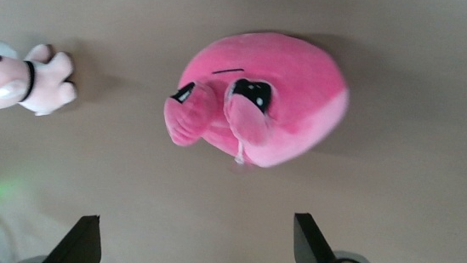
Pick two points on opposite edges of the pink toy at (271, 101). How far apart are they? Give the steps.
Actual size ≈ 17.0 cm
Edges: (182, 75), (338, 122)
Apparent size = √((338 − 182)² + (122 − 75)²) = 163 px
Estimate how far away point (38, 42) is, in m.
0.625
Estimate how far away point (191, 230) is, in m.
0.604
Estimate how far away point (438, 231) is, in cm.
40.2
